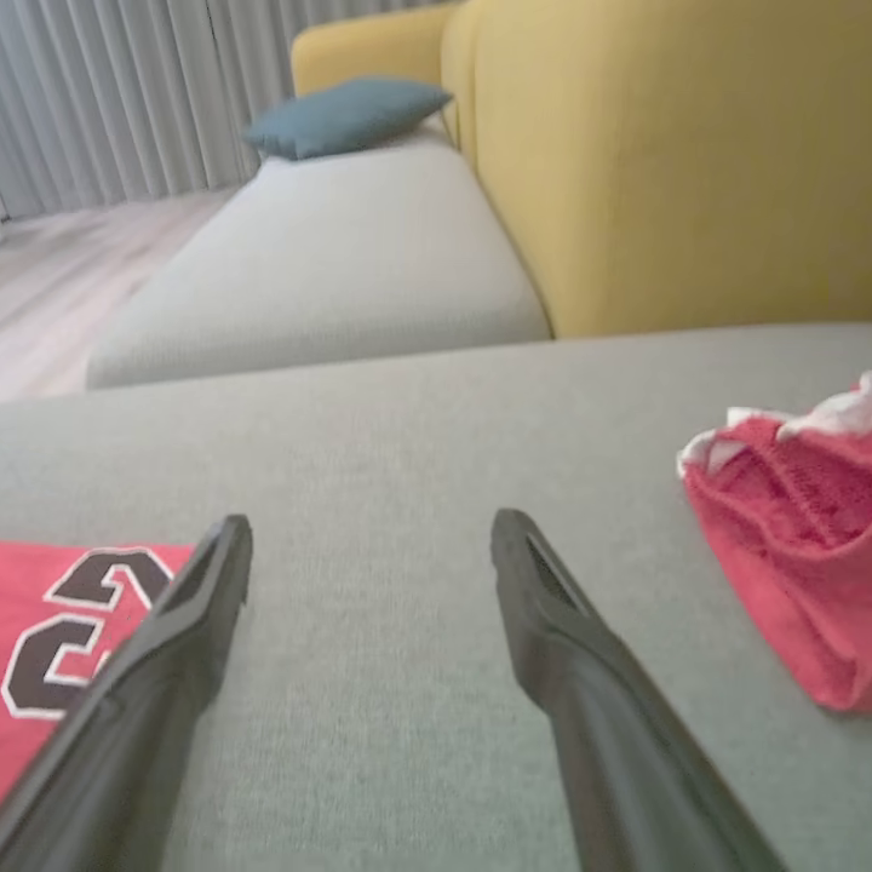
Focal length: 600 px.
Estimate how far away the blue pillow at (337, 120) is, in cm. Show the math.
Real size ≈ 53.4 cm
Edges: (255, 147), (438, 88)
Size in the image = √((438 − 255)² + (147 − 88)²) = 192 px
Depth = focal length × real size ÷ size in the image = 600 × 53.4 ÷ 192 = 166.9 cm
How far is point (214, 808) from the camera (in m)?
0.214
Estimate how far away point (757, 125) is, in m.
0.463
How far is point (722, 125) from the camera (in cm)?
46.7
